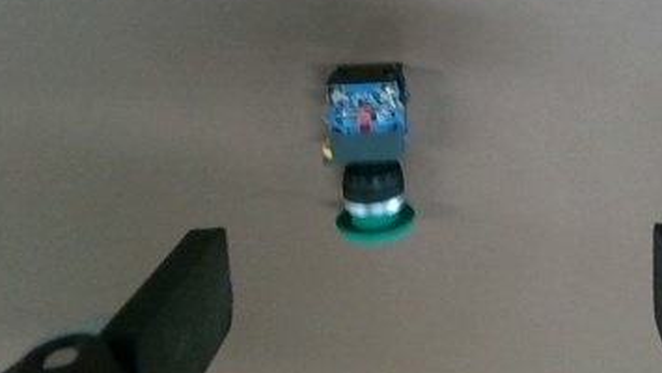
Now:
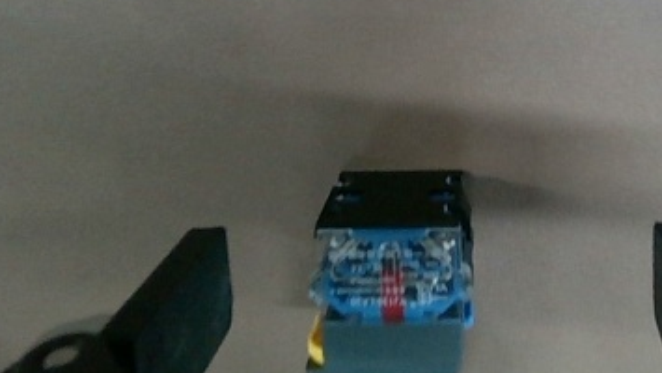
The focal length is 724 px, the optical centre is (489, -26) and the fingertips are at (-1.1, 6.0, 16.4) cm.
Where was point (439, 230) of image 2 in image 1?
[387, 84]
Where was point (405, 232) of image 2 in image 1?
[370, 85]
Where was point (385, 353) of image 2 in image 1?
[363, 149]
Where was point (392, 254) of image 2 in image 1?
[363, 97]
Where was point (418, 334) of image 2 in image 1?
[379, 139]
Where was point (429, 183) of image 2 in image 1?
[384, 67]
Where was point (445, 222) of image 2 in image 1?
[389, 76]
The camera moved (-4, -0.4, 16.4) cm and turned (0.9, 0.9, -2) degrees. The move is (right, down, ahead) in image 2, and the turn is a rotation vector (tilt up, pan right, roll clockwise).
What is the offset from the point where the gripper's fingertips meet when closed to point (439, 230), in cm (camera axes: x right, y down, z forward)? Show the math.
Same point in image 1: (387, 84)
Lens distortion: small
Without the rotation = (387, 84) rotated by (-0.9, -0.9, 2) degrees = (371, 92)
Parallax in y = 92 - 230 = -138 px
Pixels from centre = 92 - (-26) = 118 px
Depth = (focal length * move down - pixels from centre * move ahead) / parallax = (724 * (-0.4) - 118 * 16.4) / (-138) = (-289.6 - 1935.2) / (-138) = -2224.8 / (-138) = 16.1 cm
Right of the camera = (x - centre x) * depth / focal length = (439 - 489) * 16.1 / 724 = -1.1 cm
Down from the camera = (y - centre y) * depth / focal length = (230 - (-26)) * 16.1 / 724 = 5.7 cm
From the fingertips = (right, down, depth) - fingertips = (-1.1, 5.7, 16.1) - (-1.1, 6.0, 16.4) = (0.0, -0.3, -0.3) cm
Between the fingers? yes
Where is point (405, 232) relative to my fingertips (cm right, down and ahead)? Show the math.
Same point in image 1: (370, 85)
Lens distortion: small
Without the rotation = (370, 85) rotated by (-0.9, -0.9, 2) degrees = (354, 93)
Parallax in y = 93 - 232 = -139 px
Pixels from centre = 93 - (-26) = 119 px
Depth = (focal length * move down - pixels from centre * move ahead) / parallax = (724 * (-0.4) - 119 * 16.4) / (-139) = (-289.6 - 1951.6) / (-139) = -2241.2 / (-139) = 16.1 cm
Right of the camera = (x - centre x) * depth / focal length = (405 - 489) * 16.1 / 724 = -1.9 cm
Down from the camera = (y - centre y) * depth / focal length = (232 - (-26)) * 16.1 / 724 = 5.7 cm
From the fingertips = (right, down, depth) - fingertips = (-1.9, 5.7, 16.1) - (-1.1, 6.0, 16.4) = (-0.8, -0.3, -0.3) cm
Between the fingers? yes
